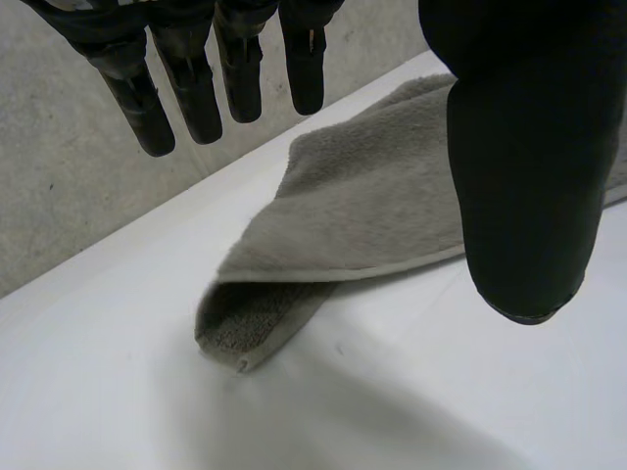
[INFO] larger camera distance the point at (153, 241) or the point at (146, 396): The point at (153, 241).
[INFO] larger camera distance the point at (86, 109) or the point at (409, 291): The point at (86, 109).
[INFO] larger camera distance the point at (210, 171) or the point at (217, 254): The point at (210, 171).
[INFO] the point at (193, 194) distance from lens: 0.608 m.
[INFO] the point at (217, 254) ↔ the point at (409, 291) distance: 0.211 m.
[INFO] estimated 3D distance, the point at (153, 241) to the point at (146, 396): 0.285 m.
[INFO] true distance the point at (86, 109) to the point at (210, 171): 0.205 m.
